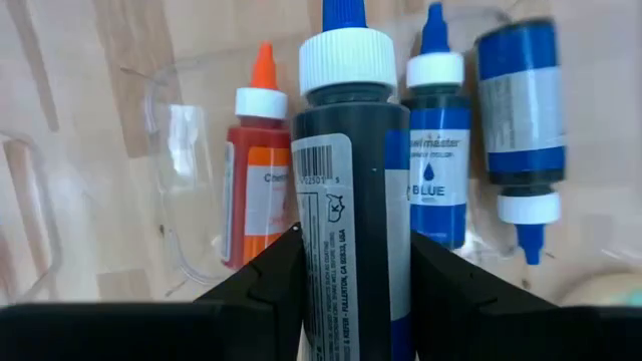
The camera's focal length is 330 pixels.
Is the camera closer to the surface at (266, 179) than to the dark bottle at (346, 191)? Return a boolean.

false

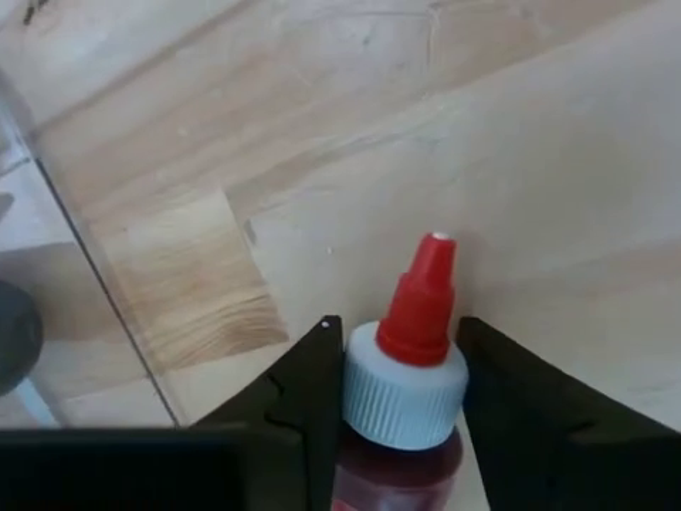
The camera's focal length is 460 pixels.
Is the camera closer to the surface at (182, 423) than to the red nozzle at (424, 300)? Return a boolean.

false

